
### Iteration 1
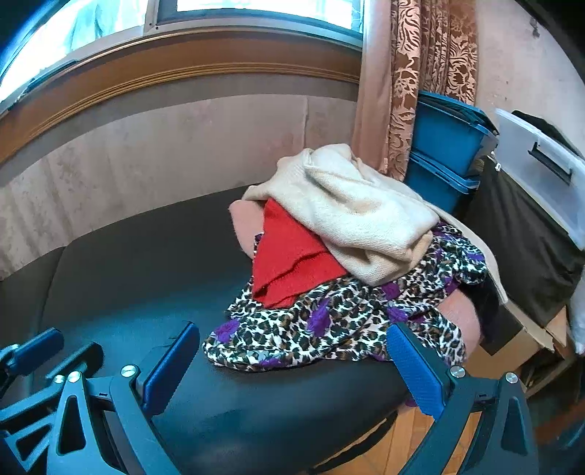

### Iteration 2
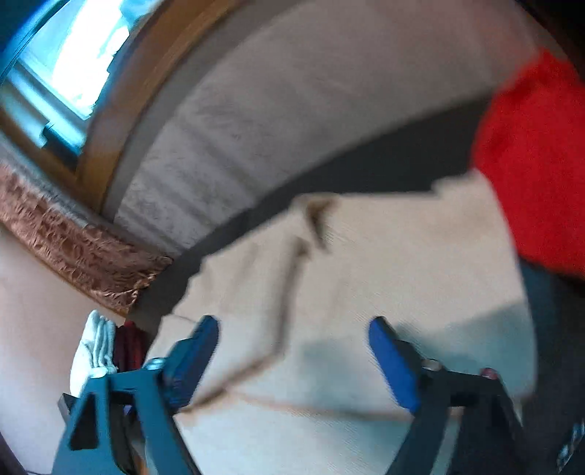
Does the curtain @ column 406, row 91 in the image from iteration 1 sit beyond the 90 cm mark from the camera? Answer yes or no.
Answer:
No.
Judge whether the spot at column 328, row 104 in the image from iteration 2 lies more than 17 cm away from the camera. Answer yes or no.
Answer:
Yes.

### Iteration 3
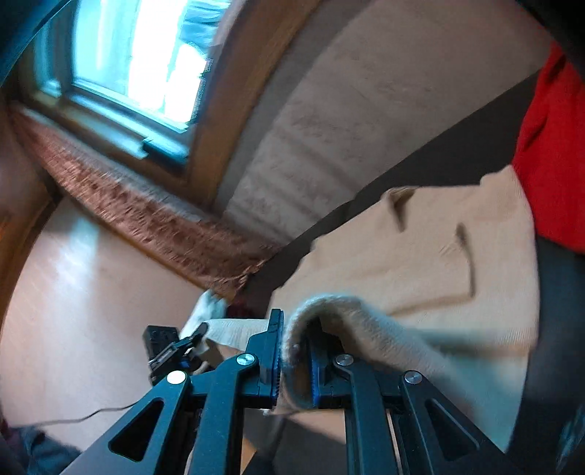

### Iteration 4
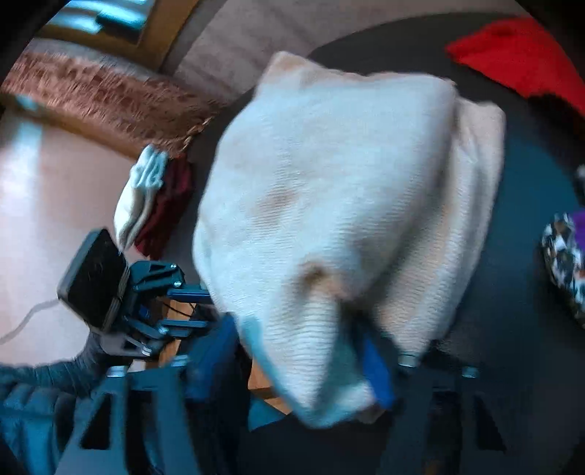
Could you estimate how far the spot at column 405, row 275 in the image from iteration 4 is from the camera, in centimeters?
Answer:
9.7 cm.
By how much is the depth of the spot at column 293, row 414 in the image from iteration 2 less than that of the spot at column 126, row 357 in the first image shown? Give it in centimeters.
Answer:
6.9 cm.
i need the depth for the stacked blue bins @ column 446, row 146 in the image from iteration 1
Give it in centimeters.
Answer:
49.1 cm.
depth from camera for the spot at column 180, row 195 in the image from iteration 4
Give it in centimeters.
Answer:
51.1 cm.
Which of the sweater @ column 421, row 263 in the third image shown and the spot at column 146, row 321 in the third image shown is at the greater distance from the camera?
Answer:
The spot at column 146, row 321 in the third image shown.
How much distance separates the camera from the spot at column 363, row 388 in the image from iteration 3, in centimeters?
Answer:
6.1 cm.
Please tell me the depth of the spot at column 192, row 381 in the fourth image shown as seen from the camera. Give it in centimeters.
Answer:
6.0 cm.
